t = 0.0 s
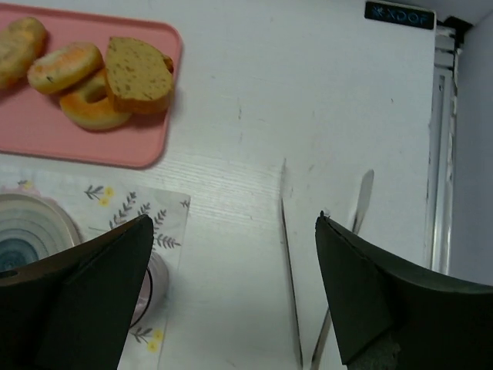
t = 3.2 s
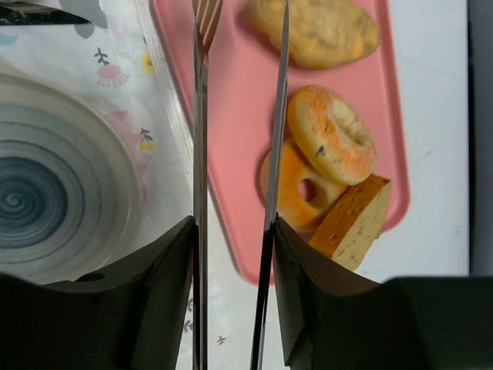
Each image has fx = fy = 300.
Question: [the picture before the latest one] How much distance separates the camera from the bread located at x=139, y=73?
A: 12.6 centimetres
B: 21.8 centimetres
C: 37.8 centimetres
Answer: C

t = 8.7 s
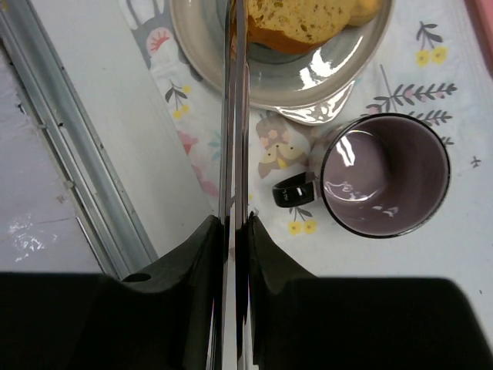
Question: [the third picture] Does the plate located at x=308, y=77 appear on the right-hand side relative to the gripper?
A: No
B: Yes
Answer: B

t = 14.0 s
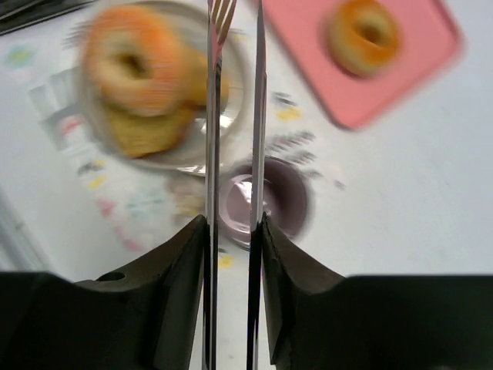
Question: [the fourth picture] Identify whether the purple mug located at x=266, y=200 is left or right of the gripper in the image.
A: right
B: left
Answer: A

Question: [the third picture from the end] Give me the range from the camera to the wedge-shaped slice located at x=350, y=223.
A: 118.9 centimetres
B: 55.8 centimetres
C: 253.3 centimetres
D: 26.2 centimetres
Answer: D

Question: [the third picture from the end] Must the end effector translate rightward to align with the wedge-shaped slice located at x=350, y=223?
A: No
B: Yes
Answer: B

